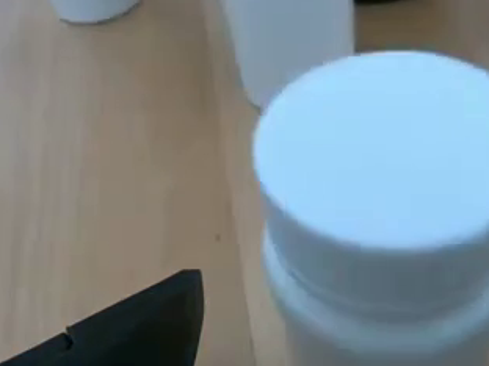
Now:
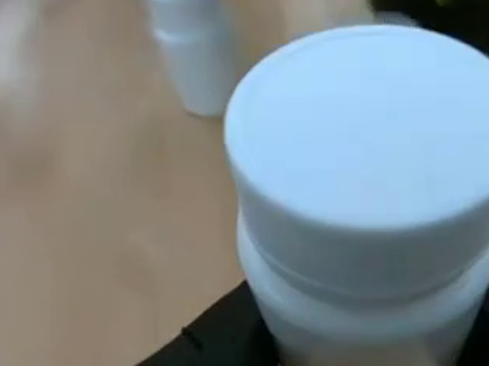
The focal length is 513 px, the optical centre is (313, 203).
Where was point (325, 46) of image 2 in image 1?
moved
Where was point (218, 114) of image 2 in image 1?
[103, 17]
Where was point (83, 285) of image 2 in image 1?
out of view
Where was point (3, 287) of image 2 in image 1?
out of view
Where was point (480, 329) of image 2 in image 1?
on the gripper
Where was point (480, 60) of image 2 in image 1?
moved
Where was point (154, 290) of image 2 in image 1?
out of view
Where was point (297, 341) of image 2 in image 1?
on the gripper
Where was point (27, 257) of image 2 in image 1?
out of view
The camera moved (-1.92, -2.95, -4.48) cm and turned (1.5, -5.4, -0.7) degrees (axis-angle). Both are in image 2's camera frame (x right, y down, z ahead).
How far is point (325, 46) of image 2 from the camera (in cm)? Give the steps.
Same point in image 1: it moved, so can't triangulate
Depth by eye ≈ 6.9 cm
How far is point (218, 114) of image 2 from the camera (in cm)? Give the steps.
Same point in image 1: (103, 17)
Lens distortion: small
Without the rotation = (103, 17) rotated by (-1.5, 5.4, 0.7) degrees = (161, 36)
Parallax in y = 36 - 114 = -78 px
Pixels from centre = 36 - 203 = -167 px
Depth = (focal length × move down - pixels from centre × move ahead) / parallax = (513 × (-2.95) - (-167) × (-4.48)) / (-78) = (-1513.35 - 748.16) / (-78) = -2261.51 / (-78) = 29.0 cm
